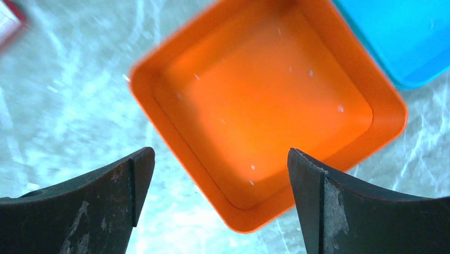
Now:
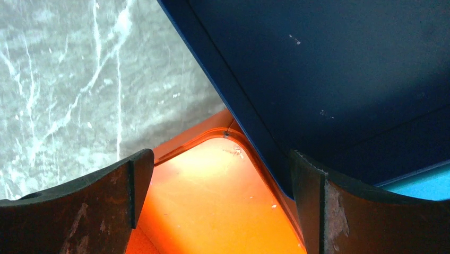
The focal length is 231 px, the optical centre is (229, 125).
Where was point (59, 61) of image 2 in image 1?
[104, 27]
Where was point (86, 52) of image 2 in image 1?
[129, 16]
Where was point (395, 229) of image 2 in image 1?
on the gripper
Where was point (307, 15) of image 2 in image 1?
out of view
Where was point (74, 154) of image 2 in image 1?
[108, 113]
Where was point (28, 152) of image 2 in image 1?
[57, 125]
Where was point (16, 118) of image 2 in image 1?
[51, 90]
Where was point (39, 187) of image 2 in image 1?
[61, 165]
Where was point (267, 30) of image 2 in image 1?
out of view
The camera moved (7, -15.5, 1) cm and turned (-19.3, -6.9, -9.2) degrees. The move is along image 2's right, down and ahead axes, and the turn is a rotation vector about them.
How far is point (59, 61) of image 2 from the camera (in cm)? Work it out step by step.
In image 1: (104, 27)
Lens distortion: small
Without the rotation = (104, 27) rotated by (19.3, 6.9, 9.2) degrees = (139, -97)
Disparity in y = -97 − 61 = -158 px
Pixels from centre = -97 − 125 = -222 px
Depth = (focal length × move down − pixels from centre × move ahead) / disparity = (231 × (-15.5) − (-222) × 1) / (-158) = (-3580.5 − (-222)) / (-158) = -3358.5 / (-158) = 21.3 cm
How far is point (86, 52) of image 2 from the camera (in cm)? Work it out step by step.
In image 1: (129, 16)
Lens distortion: small
Without the rotation = (129, 16) rotated by (19.3, 6.9, 9.2) degrees = (168, -111)
Disparity in y = -111 − 52 = -163 px
Pixels from centre = -111 − 125 = -236 px
Depth = (focal length × move down − pixels from centre × move ahead) / disparity = (231 × (-15.5) − (-236) × 1) / (-163) = (-3580.5 − (-236)) / (-163) = -3344.5 / (-163) = 20.5 cm
